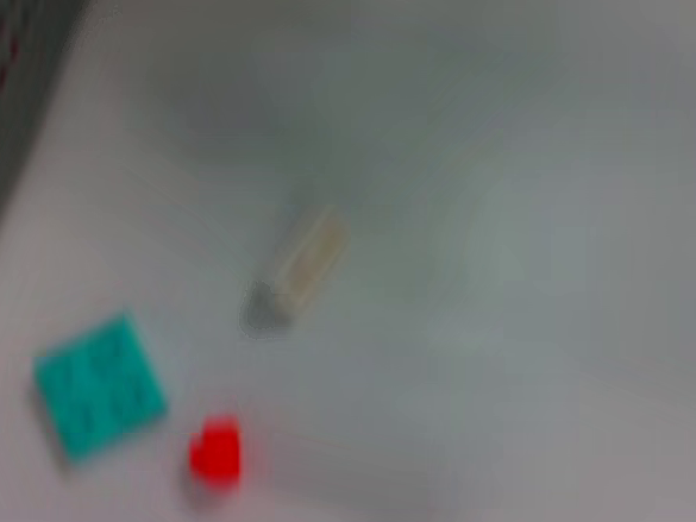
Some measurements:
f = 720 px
What is the true 3D distance from the surface at <311, 184> to the teal block at <99, 384>? Reply in plain English. Write unknown for anything that's not in the picture. Looks like 4.0 inches.
